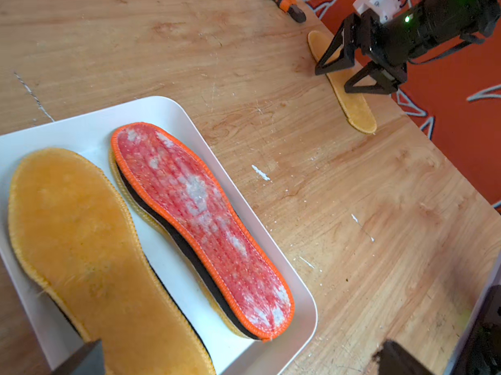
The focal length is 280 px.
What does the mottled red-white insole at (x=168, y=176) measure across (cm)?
5.4 cm
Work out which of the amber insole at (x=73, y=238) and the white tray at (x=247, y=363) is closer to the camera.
The amber insole
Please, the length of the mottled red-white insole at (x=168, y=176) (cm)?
23.5 cm
